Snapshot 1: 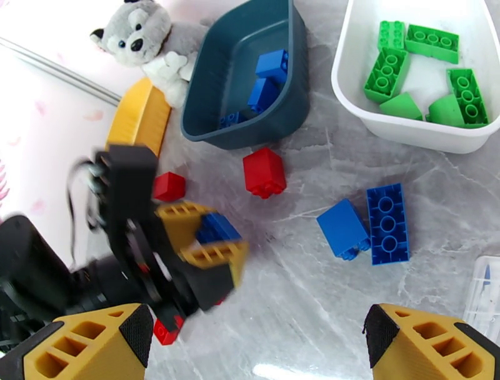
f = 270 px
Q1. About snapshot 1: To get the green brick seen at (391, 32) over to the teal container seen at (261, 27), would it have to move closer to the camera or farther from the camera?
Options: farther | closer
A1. farther

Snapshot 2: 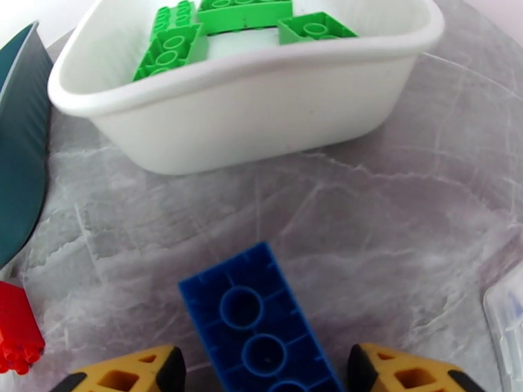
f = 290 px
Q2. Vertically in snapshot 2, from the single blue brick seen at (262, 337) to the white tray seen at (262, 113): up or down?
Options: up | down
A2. up

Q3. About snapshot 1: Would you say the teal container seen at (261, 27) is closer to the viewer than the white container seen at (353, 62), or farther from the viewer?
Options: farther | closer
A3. farther

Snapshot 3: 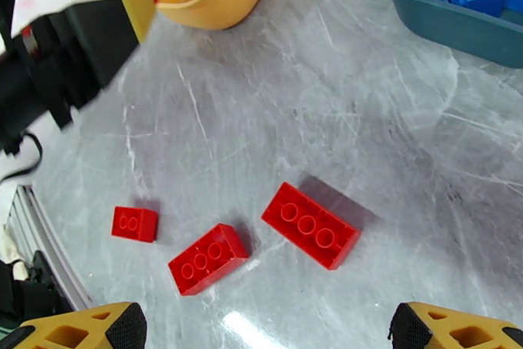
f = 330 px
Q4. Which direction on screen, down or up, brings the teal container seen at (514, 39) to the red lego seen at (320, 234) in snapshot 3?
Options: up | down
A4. down

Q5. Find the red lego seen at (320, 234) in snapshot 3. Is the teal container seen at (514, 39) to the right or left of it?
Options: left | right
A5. right

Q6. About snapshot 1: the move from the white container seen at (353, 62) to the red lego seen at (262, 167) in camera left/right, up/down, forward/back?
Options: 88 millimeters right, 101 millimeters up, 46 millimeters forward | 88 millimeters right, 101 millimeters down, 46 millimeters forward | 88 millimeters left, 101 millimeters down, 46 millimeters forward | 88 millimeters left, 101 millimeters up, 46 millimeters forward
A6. 88 millimeters left, 101 millimeters down, 46 millimeters forward

